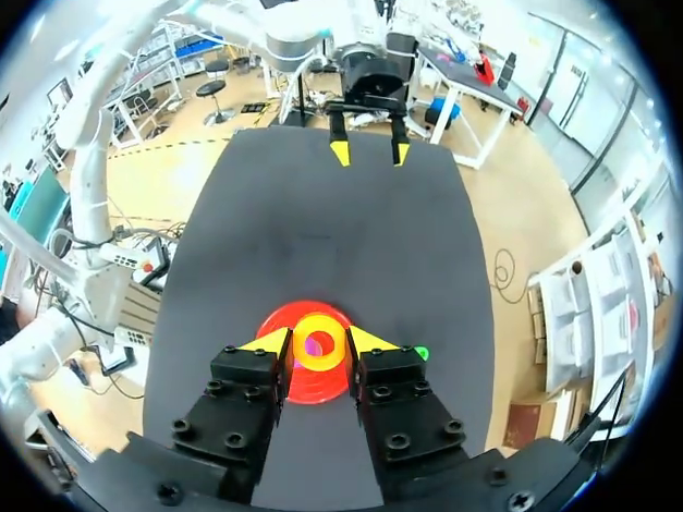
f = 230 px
Is it the point at (303,391) or the point at (319,248) that's farther from the camera?

The point at (319,248)

Which of the point at (173,125) or the point at (273,400) is the shorter distance from the camera?

The point at (273,400)

camera-to-point at (365,139) minus camera-to-point at (198,248)? Round it.

Roughly 6in

I'm wondering how far the point at (198,248) is from the point at (404,357). Round it.

Roughly 19in

Say how far the point at (365,139) is from the point at (273,400). Round it.

Roughly 25in

What's the z-distance of the point at (404,357) from the camera? Round it.

Roughly 3in

